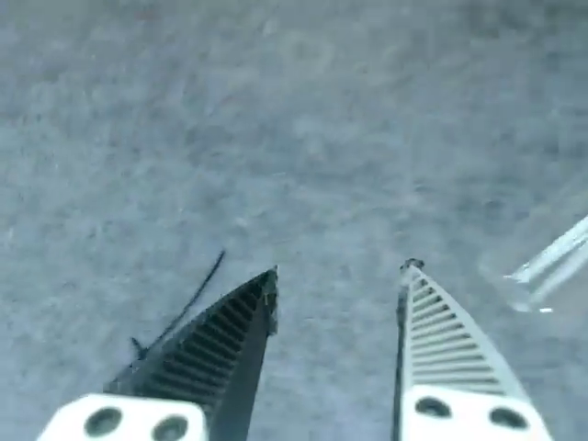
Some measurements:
- the point at (102, 310) distance from lens (inches): 9.4
- the point at (483, 384) range from camera (inches): 3.2
- larger camera distance the point at (362, 368) or the point at (118, 243): point at (118, 243)
